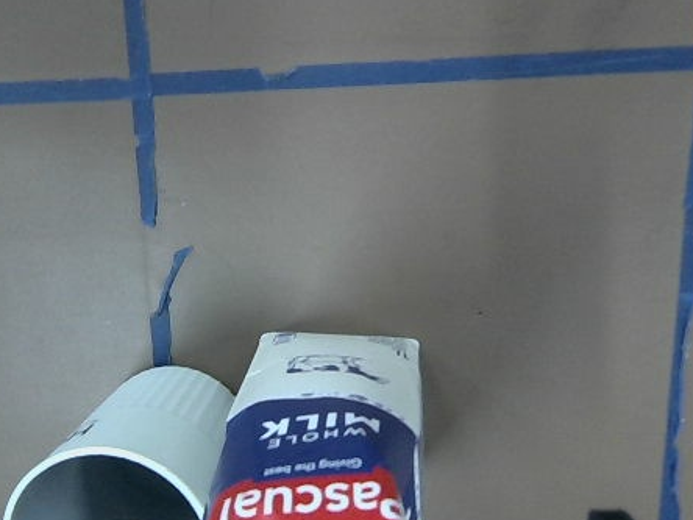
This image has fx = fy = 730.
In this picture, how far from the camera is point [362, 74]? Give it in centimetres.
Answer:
31.8 centimetres
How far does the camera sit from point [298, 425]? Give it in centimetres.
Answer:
21.7 centimetres
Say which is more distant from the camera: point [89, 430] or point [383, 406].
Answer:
Point [89, 430]
